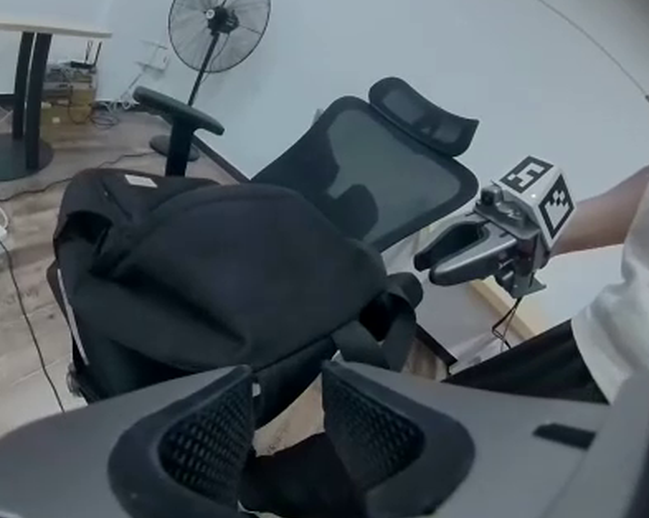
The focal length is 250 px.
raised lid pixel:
not visible
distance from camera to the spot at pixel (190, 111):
47.6 centimeters
